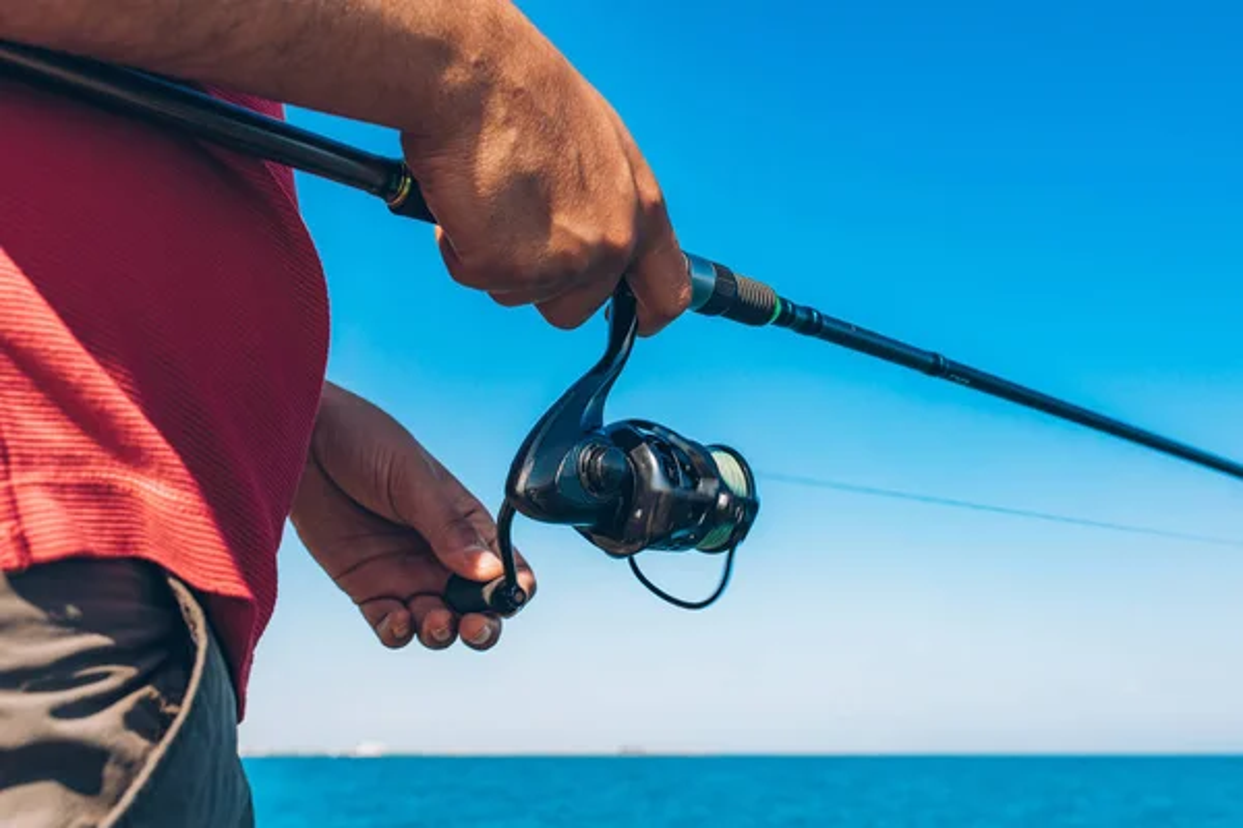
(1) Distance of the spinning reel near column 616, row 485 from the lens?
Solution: Its depth is about 100.3 centimeters.
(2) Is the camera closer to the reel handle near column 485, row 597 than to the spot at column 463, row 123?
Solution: no
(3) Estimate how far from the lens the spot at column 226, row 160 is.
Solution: Somewhere near 79.7 centimeters.
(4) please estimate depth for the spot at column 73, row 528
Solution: It's 70.1 centimeters away.
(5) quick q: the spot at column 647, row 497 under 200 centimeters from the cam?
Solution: yes
